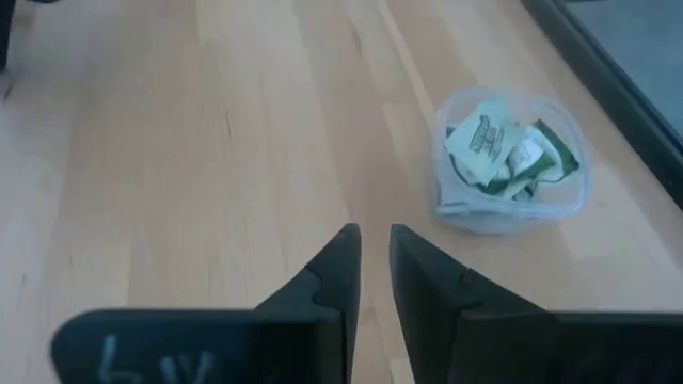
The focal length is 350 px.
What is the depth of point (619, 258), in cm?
22.9
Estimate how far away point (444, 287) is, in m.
0.07
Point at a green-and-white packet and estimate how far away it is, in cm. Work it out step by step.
Pixel: (482, 140)
Edge pixels: (466, 120), (505, 159)
Size in the image = √((505 - 466)² + (159 - 120)²) = 55 px
Physical size ≈ 3.4 cm
Depth = focal length · physical size / size in the image = 350 · 3.4 / 55 = 21.6 cm
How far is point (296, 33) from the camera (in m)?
0.33
